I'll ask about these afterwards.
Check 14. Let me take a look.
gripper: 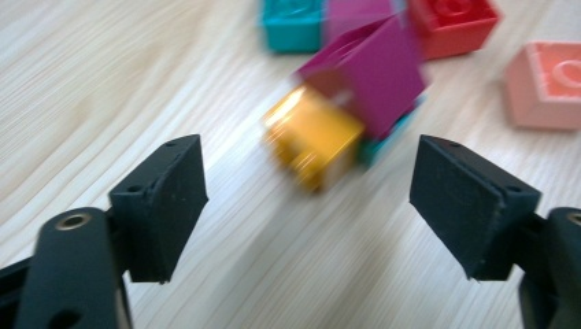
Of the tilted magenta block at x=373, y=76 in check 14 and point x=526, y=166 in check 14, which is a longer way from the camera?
point x=526, y=166 in check 14
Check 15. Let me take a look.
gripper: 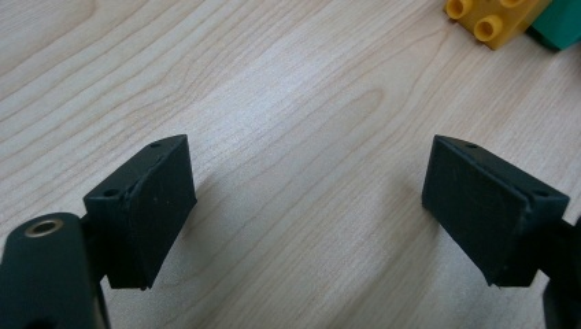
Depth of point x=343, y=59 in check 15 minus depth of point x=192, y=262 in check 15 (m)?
0.034 m
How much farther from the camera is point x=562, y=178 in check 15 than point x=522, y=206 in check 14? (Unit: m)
0.038 m
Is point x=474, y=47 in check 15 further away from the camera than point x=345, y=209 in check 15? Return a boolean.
true
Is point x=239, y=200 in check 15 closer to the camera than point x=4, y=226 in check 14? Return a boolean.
true
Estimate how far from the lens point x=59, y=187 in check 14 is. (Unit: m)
0.143 m
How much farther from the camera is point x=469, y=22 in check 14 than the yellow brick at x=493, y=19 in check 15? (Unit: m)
0.020 m
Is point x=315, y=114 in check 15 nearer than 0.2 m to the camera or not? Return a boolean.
true
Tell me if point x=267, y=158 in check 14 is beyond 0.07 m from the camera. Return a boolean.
true
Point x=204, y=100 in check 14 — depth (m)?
0.158 m
